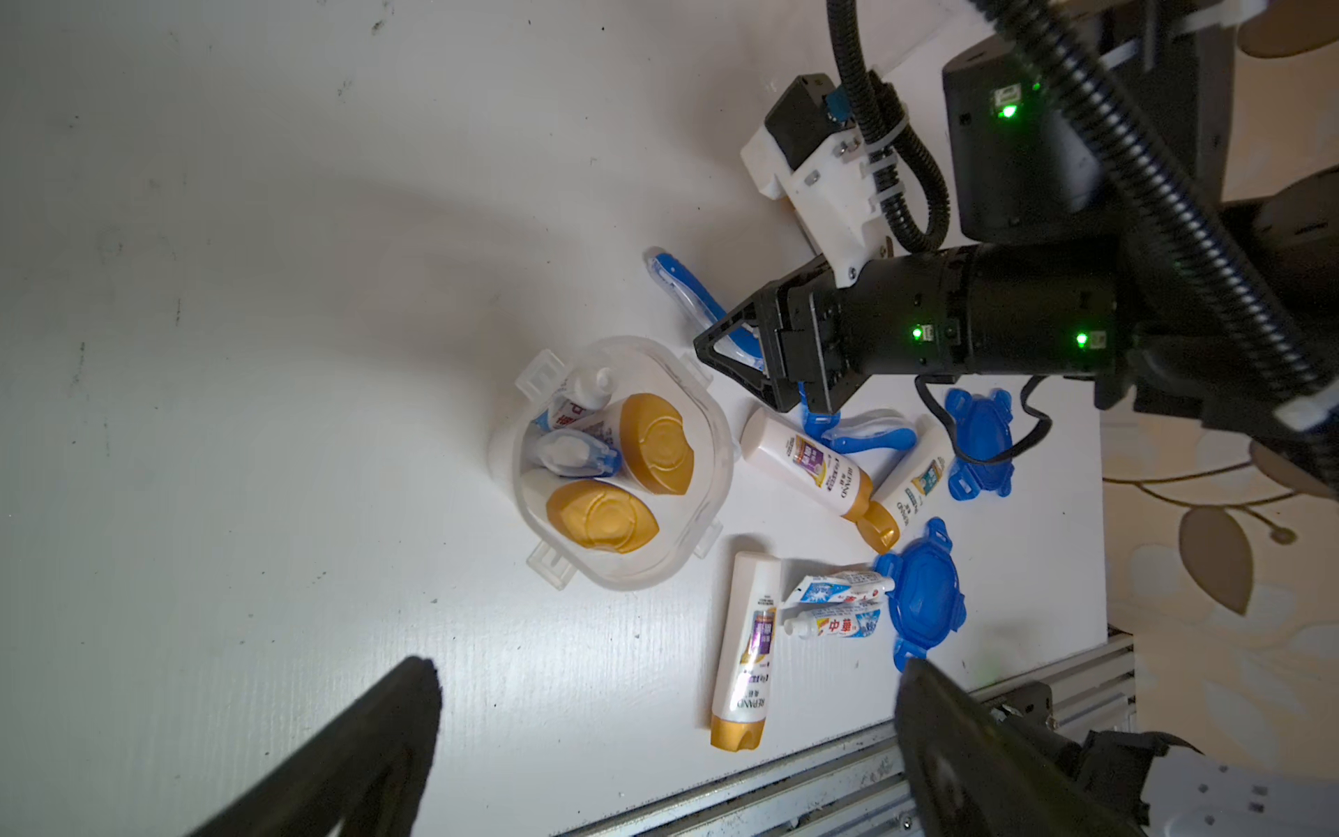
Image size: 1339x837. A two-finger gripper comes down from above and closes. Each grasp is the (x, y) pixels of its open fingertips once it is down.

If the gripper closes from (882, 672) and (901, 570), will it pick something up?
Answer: No

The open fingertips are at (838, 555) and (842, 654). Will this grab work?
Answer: Yes

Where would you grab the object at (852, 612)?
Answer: [[835, 650], [840, 557]]

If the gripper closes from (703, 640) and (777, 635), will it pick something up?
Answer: Yes

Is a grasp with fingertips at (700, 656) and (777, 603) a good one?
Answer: Yes

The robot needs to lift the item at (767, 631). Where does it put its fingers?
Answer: [[701, 651], [776, 656]]

